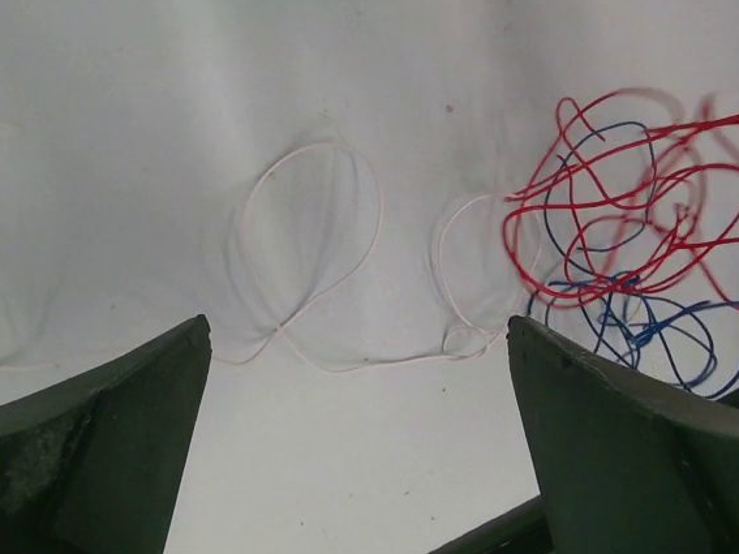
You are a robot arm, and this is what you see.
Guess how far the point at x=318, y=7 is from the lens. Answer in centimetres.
23.6

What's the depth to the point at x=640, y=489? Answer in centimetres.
7.8

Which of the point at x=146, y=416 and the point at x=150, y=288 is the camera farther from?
point at x=150, y=288

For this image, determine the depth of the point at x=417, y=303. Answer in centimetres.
27.4

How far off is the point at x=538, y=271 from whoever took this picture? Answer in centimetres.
30.2

